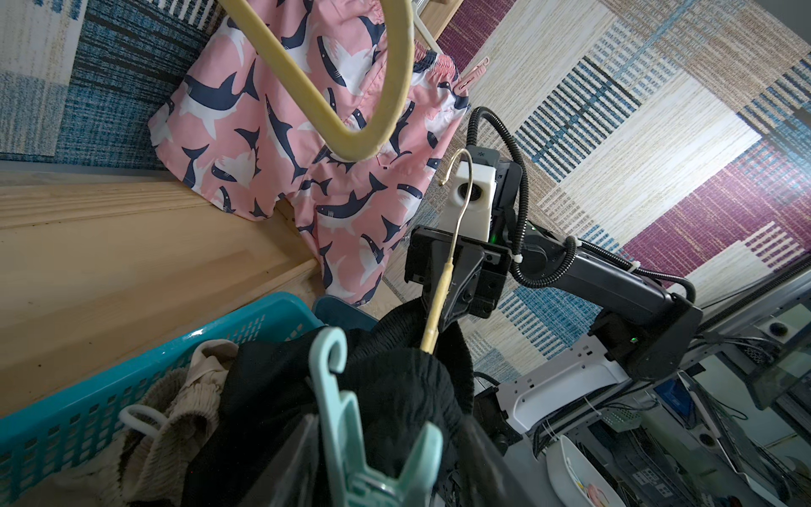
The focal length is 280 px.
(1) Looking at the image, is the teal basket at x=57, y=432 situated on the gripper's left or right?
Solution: Left.
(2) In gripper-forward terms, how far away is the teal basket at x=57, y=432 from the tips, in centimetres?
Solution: 5.0cm.
